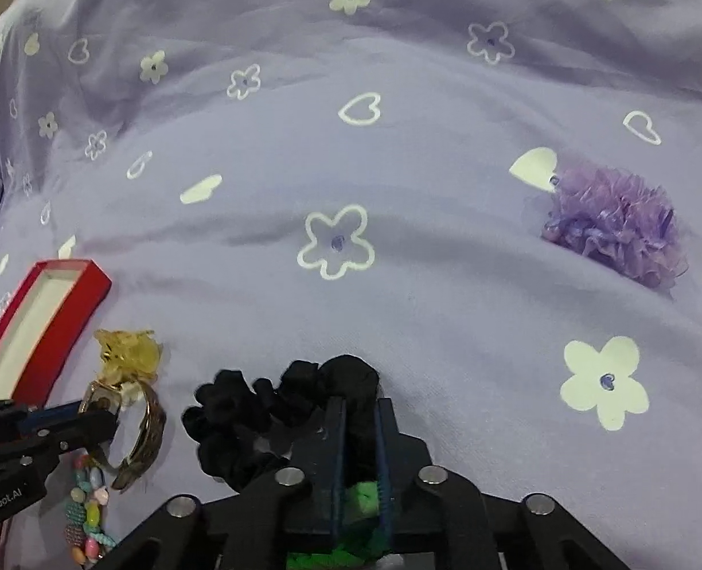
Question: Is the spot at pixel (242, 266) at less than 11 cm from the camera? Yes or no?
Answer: No.

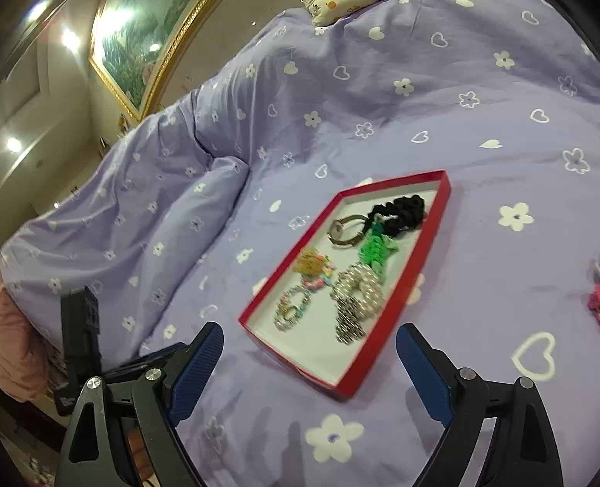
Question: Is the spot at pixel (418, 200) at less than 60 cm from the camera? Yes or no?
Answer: Yes.

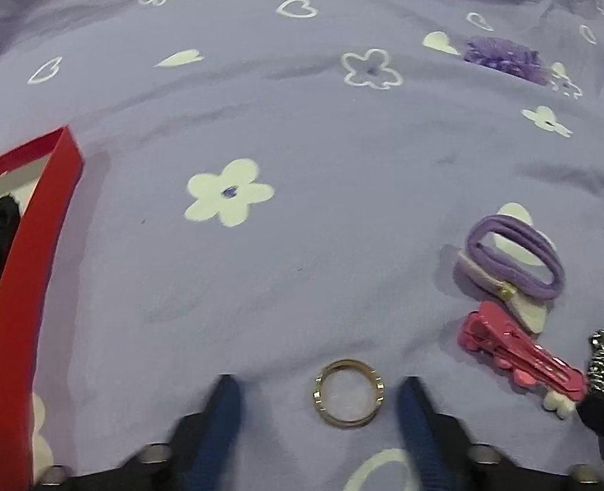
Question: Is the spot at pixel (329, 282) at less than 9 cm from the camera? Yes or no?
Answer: No.

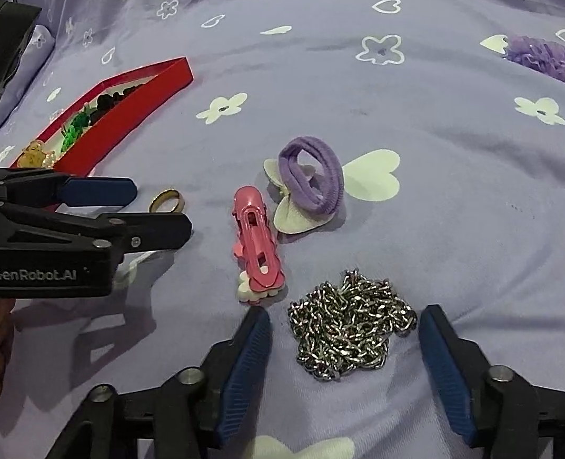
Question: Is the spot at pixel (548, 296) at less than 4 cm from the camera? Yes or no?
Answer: No.

